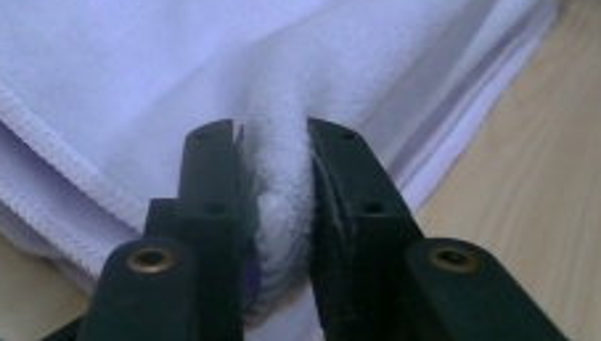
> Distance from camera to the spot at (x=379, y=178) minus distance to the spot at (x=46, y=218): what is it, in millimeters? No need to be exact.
around -35mm
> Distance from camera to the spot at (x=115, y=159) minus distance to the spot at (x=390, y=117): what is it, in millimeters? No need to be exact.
around -47mm
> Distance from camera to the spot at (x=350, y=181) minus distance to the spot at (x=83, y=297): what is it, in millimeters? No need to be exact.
around -64mm
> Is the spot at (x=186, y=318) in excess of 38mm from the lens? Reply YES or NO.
YES
